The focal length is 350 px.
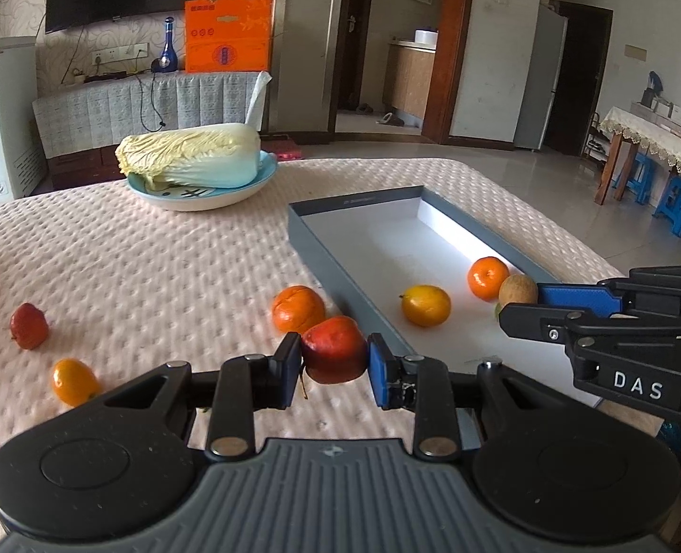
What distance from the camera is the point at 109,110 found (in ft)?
4.202

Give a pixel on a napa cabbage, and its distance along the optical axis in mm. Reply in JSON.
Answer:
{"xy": [194, 161], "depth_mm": 390}

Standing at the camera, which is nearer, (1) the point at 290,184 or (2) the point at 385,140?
(1) the point at 290,184

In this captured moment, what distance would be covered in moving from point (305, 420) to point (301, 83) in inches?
84.94

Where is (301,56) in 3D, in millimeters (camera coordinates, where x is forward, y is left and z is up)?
(1824, 230, 1322)

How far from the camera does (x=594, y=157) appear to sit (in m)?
3.192

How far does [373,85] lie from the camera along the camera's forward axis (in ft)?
10.806

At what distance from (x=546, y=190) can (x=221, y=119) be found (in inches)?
85.76

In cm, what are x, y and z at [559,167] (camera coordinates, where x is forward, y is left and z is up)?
(285.1, -214.6, 103.6)

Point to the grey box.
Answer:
(336, 260)

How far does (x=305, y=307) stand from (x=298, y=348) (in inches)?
4.12

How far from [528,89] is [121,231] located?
3.433 meters

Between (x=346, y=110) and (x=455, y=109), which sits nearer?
(x=455, y=109)

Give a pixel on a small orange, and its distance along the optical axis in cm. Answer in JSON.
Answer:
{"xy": [74, 382], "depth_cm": 16.8}

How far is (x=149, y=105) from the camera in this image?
4.430 feet

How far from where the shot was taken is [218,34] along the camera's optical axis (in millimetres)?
1278

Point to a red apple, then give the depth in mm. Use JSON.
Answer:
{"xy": [334, 349], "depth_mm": 139}

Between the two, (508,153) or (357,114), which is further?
(357,114)

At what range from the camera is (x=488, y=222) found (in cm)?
45.6

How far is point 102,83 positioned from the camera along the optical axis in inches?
48.95

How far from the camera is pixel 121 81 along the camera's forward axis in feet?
4.168
